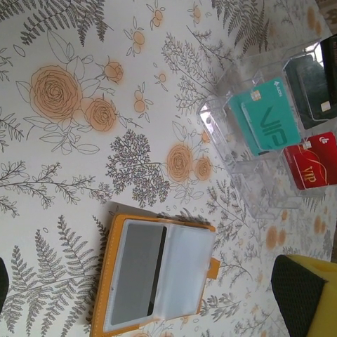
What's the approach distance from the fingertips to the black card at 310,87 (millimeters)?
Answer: Around 234mm to go.
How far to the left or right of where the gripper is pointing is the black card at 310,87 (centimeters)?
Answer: Around 19.0cm to the right.
